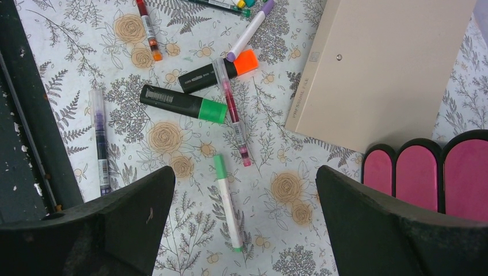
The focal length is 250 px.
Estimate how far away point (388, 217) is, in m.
0.07
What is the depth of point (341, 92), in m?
0.33
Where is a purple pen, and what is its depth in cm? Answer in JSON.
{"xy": [97, 109], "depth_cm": 28.8}
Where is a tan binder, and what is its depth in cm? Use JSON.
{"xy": [387, 43], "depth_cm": 33.9}
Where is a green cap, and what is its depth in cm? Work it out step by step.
Pixel: (212, 113)
Edge pixels: (200, 108), (225, 114)
Apparent size = sqrt((225 - 200)^2 + (114 - 108)^2) = 26 px
Physical size ≈ 3.1 cm
Depth = focal length * physical size / apparent size = 250 * 3.1 / 26 = 29.8 cm
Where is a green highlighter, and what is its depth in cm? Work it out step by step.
Pixel: (236, 240)
Edge pixels: (217, 154), (239, 251)
Apparent size = sqrt((239 - 217)^2 + (251 - 154)^2) = 99 px
Physical size ≈ 12.2 cm
Depth = focal length * physical size / apparent size = 250 * 12.2 / 99 = 30.8 cm
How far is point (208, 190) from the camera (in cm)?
31.4
